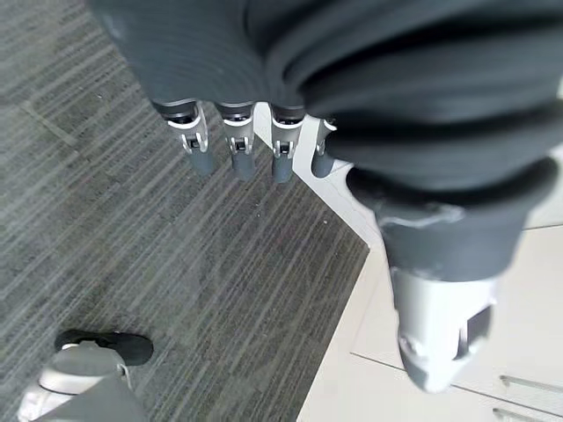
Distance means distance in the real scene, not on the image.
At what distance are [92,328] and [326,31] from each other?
71.8 centimetres

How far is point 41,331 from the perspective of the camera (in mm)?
537

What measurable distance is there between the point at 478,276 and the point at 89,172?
746 millimetres

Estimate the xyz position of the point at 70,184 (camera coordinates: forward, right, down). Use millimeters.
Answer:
(593, -466, -93)

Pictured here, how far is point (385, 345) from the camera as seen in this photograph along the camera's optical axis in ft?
2.362

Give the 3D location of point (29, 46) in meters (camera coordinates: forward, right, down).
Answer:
(0.586, -0.562, -0.396)

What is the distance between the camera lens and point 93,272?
59.1 centimetres

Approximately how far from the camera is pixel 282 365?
0.781 m

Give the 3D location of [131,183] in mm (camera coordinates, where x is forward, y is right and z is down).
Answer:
(651, -368, -104)

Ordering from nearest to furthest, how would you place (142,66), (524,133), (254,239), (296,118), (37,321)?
(524,133) → (142,66) → (296,118) → (37,321) → (254,239)

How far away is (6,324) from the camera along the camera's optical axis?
51.3 cm

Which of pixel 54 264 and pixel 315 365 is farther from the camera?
pixel 315 365

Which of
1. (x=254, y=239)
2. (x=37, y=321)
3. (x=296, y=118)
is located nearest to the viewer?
(x=296, y=118)

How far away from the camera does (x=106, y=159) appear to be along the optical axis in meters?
0.632

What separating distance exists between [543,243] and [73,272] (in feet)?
3.287

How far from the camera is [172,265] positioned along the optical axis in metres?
0.672

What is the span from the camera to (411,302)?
0.074 metres

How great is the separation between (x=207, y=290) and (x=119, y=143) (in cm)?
41.1

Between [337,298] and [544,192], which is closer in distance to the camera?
[544,192]

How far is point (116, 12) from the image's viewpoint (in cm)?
5.3

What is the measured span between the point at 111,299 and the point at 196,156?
58.7 centimetres

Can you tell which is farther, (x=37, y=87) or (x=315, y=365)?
(x=315, y=365)

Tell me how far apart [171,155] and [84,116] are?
0.631ft
